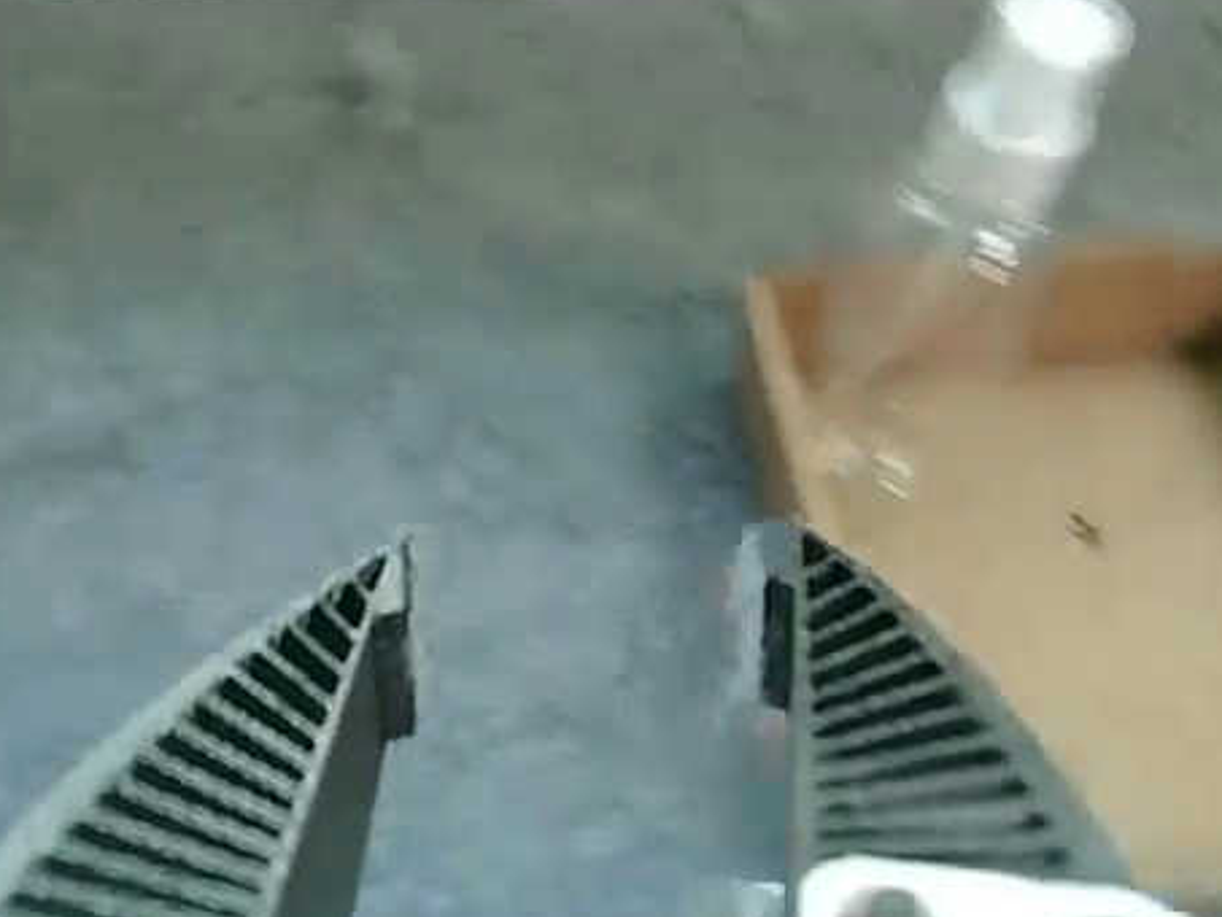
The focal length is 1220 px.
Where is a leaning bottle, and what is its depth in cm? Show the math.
Pixel: (983, 152)
Edges: (883, 188), (1034, 266)
Span in the image = √((1034 - 883)² + (266 - 188)²) = 170 px
Physical span ≈ 3.4 cm
Depth = focal length × physical span / span in the image = 1220 × 3.4 / 170 = 24.4 cm
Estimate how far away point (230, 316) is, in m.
0.352
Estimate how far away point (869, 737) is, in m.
0.090
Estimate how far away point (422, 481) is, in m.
0.320
